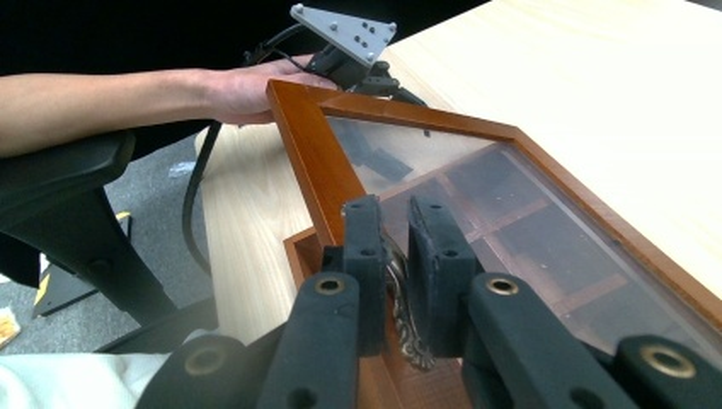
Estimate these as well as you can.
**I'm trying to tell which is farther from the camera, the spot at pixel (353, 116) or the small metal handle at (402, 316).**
The spot at pixel (353, 116)

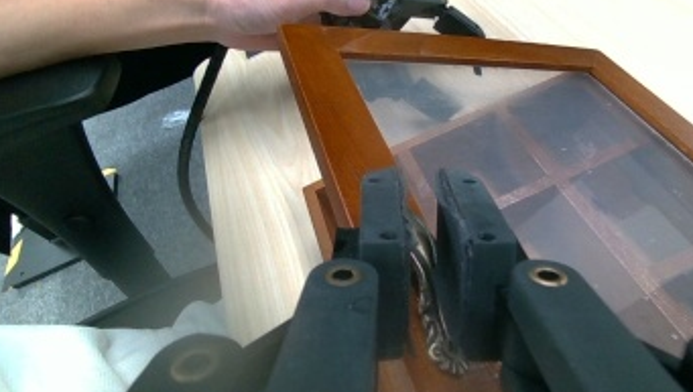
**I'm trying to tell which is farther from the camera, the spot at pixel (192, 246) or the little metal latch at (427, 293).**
The spot at pixel (192, 246)

